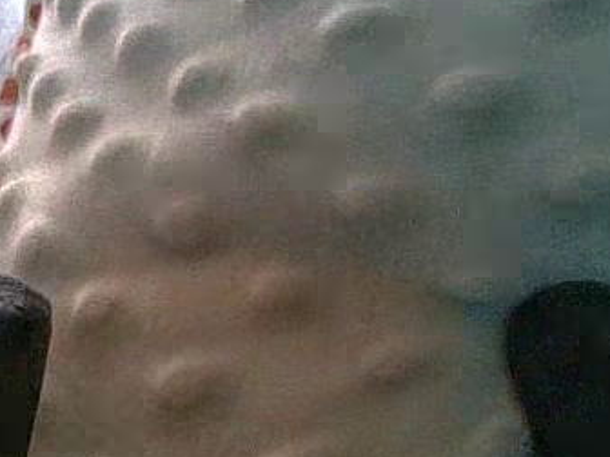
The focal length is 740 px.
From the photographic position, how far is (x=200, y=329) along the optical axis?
108 millimetres

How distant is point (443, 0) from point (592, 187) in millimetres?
41

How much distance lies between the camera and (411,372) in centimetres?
10.0

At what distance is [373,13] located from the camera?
123 mm

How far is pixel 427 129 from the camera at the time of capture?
11.2 cm

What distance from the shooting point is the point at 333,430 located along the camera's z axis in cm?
9.6

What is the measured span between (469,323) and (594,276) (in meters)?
0.017

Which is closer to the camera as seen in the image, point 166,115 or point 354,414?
point 354,414

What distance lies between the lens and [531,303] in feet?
0.320

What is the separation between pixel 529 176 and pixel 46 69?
101 millimetres

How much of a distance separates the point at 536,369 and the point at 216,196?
53mm

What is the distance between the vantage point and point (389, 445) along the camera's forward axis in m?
0.095

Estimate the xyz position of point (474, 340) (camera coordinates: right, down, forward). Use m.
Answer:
(0.023, 0.015, 0.101)

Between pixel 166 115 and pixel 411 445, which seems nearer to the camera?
pixel 411 445

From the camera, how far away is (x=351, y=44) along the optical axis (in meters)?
0.121

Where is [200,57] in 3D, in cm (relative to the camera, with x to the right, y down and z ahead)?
(-1.8, -3.0, 13.2)

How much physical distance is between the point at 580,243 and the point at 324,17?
0.182 ft

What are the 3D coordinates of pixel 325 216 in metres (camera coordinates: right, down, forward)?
(0.003, -0.002, 0.110)

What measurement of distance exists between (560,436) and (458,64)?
0.057 metres

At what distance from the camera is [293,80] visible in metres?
0.121
